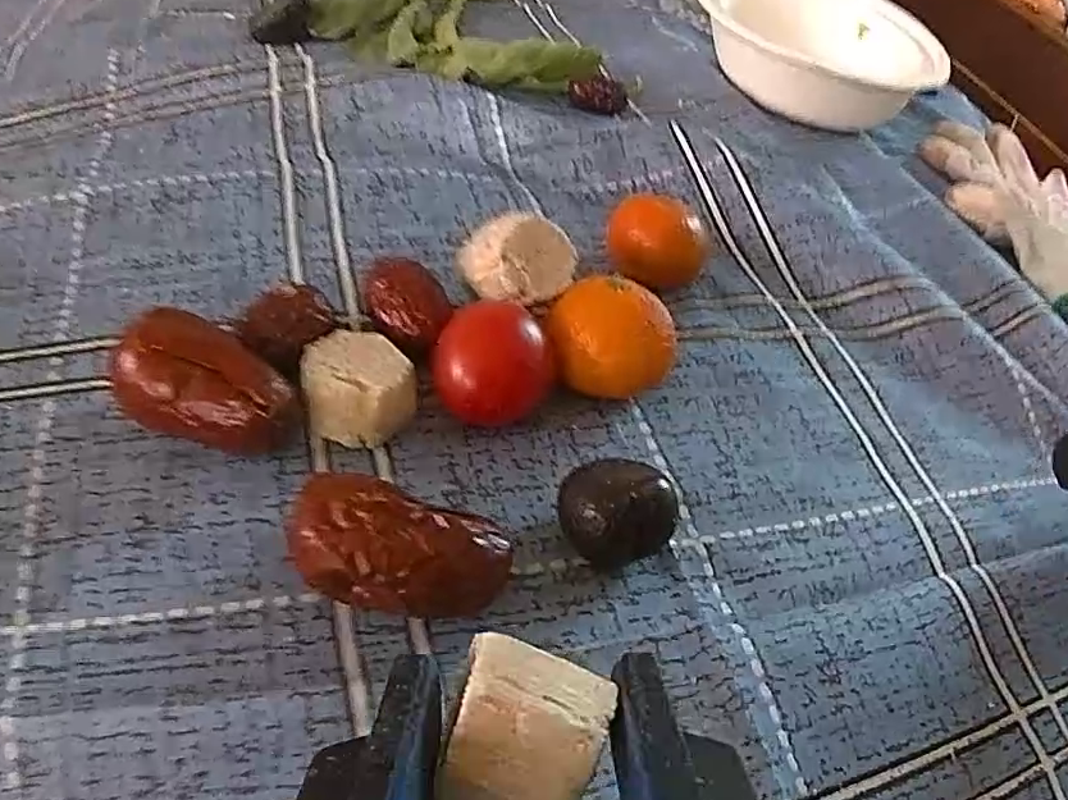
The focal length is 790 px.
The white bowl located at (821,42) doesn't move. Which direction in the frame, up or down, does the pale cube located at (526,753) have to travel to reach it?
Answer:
up
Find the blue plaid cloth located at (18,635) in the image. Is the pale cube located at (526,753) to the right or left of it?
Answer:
right
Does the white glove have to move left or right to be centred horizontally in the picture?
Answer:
left
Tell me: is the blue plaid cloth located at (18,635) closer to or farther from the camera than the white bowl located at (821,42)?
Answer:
closer
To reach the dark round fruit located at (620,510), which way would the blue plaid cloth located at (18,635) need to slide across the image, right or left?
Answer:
right
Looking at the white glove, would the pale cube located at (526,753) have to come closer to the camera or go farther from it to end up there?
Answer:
farther
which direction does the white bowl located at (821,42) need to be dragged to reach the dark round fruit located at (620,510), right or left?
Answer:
left
